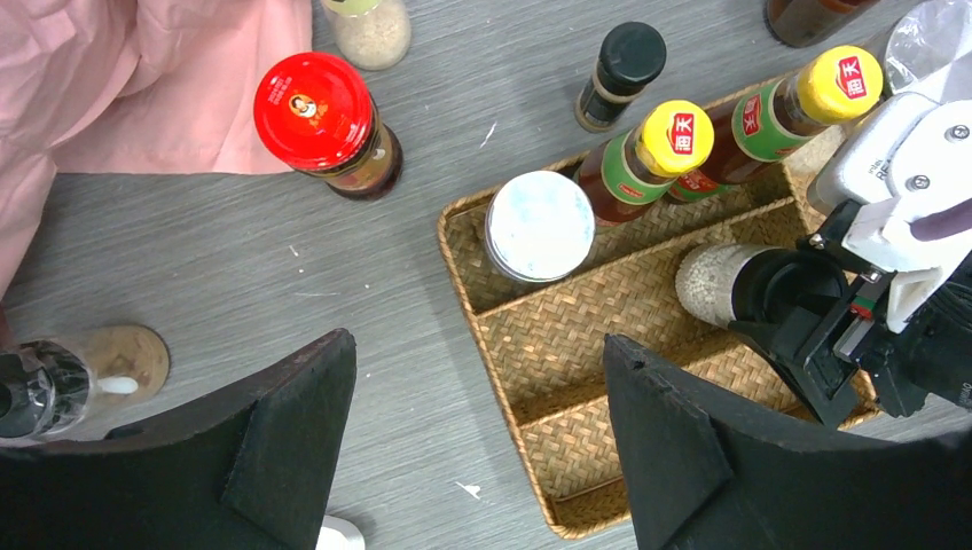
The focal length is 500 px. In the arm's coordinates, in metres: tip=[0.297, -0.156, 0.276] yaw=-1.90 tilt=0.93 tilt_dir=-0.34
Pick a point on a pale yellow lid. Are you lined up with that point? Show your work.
Pale yellow lid: pixel (841, 80)
Going straight down, the gripper lands at: (478, 319)
Gap right in the image ≈ 0.162 m
Gap up in the image ≈ 0.109 m
Image right, in the arm's axes = (cos(yaw), sin(yaw)) = (cos(-1.90), sin(-1.90)) = (-0.323, -0.946)
Image up, in the arm's axes = (-sin(yaw), cos(yaw)) = (0.946, -0.323)
Move = gap right × image right + gap up × image up = 0.162 × (-0.323, -0.946) + 0.109 × (0.946, -0.323) = (0.051, -0.188) m
Target = tip + move = (0.297, -0.156) + (0.051, -0.188) = (0.348, -0.344) m
Length of the move = √(0.051² + (-0.188)²) = 0.195 m
Lined up (within 0.02 m)? 0.195 ≥ 0.02, so no
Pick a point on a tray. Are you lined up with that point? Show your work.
Tray: pixel (541, 325)
Going straight down, the gripper lands at: (478, 319)
Gap right in the image ≈ 0.051 m
Gap up in the image ≈ -0.008 m
Image right, in the arm's axes = (cos(yaw), sin(yaw)) = (cos(-1.90), sin(-1.90)) = (-0.323, -0.946)
Image up, in the arm's axes = (-sin(yaw), cos(yaw)) = (0.946, -0.323)
Move = gap right × image right + gap up × image up = 0.051 × (-0.323, -0.946) + (-0.008) × (0.946, -0.323) = (-0.024, -0.046) m
Target = tip + move = (0.297, -0.156) + (-0.024, -0.046) = (0.273, -0.202) m
Length of the move = √((-0.024)² + (-0.046)²) = 0.052 m
Lined up (within 0.02 m)? 0.052 ≥ 0.02, so no
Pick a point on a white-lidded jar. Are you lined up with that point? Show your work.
White-lidded jar: pixel (538, 235)
Going straight down, the gripper lands at: (478, 319)
Gap right in the image ≈ 0.031 m
Gap up in the image ≈ 0.045 m
Image right, in the arm's axes = (cos(yaw), sin(yaw)) = (cos(-1.90), sin(-1.90)) = (-0.323, -0.946)
Image up, in the arm's axes = (-sin(yaw), cos(yaw)) = (0.946, -0.323)
Move = gap right × image right + gap up × image up = 0.031 × (-0.323, -0.946) + 0.045 × (0.946, -0.323) = (0.033, -0.044) m
Target = tip + move = (0.297, -0.156) + (0.033, -0.044) = (0.330, -0.200) m
Length of the move = √(0.033² + (-0.044)²) = 0.055 m
Lined up (within 0.02 m)? 0.055 ≥ 0.02, so no
